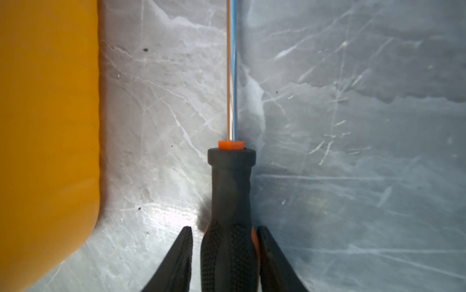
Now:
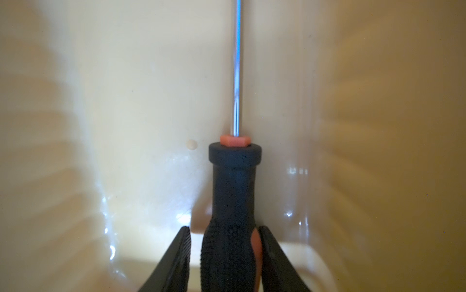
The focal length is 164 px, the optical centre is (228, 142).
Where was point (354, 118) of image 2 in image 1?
[78, 59]
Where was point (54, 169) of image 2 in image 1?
out of view
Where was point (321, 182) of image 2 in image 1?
[95, 121]
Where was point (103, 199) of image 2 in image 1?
out of view
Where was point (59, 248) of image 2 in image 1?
out of view
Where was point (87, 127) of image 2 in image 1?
out of view
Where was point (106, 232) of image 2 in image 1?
out of view
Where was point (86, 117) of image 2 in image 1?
out of view
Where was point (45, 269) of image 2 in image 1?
out of view
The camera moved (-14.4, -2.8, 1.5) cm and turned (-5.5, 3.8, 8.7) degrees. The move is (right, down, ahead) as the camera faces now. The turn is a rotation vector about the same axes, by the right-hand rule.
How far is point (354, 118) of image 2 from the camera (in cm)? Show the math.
Same point in image 1: (78, 59)
Lens distortion: small, but non-square pixels can throw off triangulation
Depth ≈ 6.5 cm
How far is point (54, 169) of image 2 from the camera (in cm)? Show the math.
Same point in image 1: out of view, so can't triangulate
Depth ≈ 8.7 cm
